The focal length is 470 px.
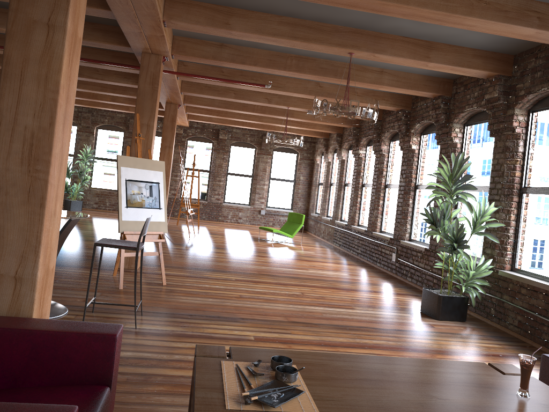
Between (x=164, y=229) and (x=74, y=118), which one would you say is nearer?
(x=164, y=229)

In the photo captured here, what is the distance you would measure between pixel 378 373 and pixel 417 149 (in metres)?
7.06

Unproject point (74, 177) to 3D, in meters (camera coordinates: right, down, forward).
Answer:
(-6.49, -0.20, 15.44)

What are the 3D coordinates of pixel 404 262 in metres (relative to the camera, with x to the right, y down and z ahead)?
(2.32, 1.39, 8.47)

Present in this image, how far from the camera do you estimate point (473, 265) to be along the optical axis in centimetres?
584

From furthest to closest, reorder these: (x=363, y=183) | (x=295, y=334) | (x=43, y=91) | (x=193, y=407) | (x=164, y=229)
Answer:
1. (x=363, y=183)
2. (x=164, y=229)
3. (x=295, y=334)
4. (x=43, y=91)
5. (x=193, y=407)

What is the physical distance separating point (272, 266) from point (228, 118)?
5.70m

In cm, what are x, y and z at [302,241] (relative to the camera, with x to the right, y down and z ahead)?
(78, 160, 1320)

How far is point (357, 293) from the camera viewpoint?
6.91 metres

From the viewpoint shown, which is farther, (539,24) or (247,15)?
(247,15)

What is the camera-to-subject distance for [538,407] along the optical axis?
207 centimetres

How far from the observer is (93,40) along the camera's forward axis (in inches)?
262

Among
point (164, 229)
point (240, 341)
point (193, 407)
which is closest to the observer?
point (193, 407)

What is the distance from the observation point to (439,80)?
7.42 metres

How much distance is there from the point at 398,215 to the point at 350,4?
5434 millimetres

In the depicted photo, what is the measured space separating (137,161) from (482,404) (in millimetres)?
4898

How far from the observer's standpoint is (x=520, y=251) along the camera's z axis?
5.78m

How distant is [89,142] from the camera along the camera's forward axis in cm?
1547

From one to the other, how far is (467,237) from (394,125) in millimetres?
3345

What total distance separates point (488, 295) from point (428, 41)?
3.28 m

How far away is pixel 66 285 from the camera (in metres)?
5.45

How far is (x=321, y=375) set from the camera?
2.15 meters
